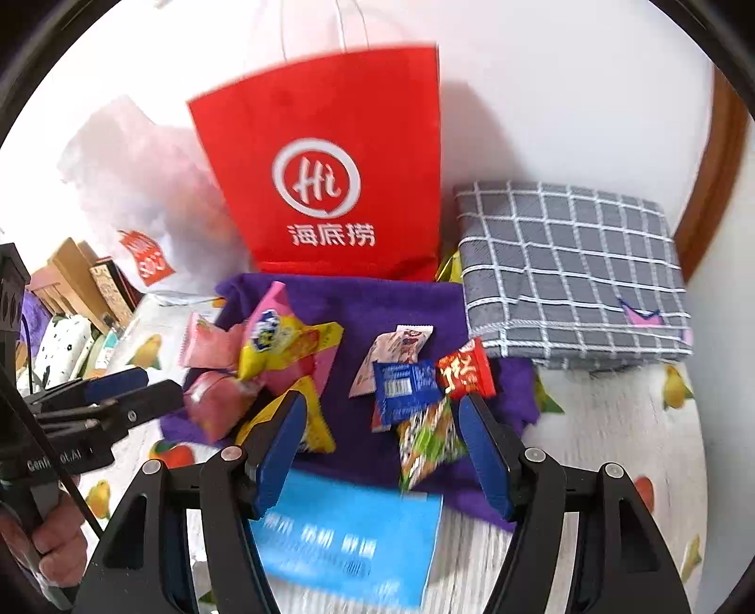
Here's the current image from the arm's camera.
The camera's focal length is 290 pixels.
Seen from the camera, does the blue tissue pack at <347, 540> appear farther or closer than the purple cloth at <368, 308>?
(A) closer (B) farther
A
With respect to the picture, does the blue tissue pack head down or up to reach the purple cloth at <368, 308>?
(A) up (B) down
A
Is the blue snack packet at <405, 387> closer to the camera than the blue tissue pack? Choose closer if so, farther if not.
(A) farther (B) closer
A
Tell me whether the purple cloth at <368, 308> has to head closer to the camera or farther from the camera to reach the red paper bag at <323, 152>.
(A) farther (B) closer
B
Please state whether the blue tissue pack is down or up from the red paper bag at <323, 152> in the image frame.
(A) up (B) down
B
